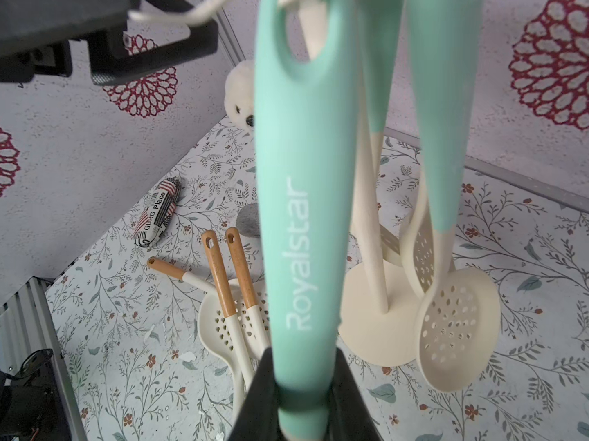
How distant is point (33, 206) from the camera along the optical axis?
63.2 cm

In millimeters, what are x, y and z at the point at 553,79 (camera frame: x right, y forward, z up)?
(324, 326, 165)

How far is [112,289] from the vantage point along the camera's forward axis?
0.59 m

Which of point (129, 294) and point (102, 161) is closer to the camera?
point (129, 294)

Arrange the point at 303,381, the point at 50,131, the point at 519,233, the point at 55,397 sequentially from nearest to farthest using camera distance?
1. the point at 303,381
2. the point at 519,233
3. the point at 55,397
4. the point at 50,131

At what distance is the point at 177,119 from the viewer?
2.488 ft

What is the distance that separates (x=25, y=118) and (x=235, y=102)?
1.494ft

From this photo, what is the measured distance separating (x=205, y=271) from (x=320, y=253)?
0.51 meters

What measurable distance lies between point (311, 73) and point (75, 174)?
0.80 meters

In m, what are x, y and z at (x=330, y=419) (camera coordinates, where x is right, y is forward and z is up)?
(0.010, 0.076, -0.050)

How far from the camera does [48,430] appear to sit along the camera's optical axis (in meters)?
0.47

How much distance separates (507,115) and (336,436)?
1.629ft

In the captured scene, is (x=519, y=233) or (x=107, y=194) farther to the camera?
(x=107, y=194)

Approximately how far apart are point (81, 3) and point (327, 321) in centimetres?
10.4

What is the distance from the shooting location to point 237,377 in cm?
41.3

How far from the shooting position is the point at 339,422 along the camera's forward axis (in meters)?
0.07

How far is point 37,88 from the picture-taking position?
544mm

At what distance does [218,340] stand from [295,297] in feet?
1.43

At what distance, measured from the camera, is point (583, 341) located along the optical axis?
0.31 m

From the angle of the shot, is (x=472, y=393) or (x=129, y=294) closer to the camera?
(x=472, y=393)

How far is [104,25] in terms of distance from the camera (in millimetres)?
80

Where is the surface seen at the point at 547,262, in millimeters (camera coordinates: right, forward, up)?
(339, 358, -52)

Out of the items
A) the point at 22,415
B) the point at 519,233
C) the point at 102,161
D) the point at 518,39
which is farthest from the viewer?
the point at 102,161
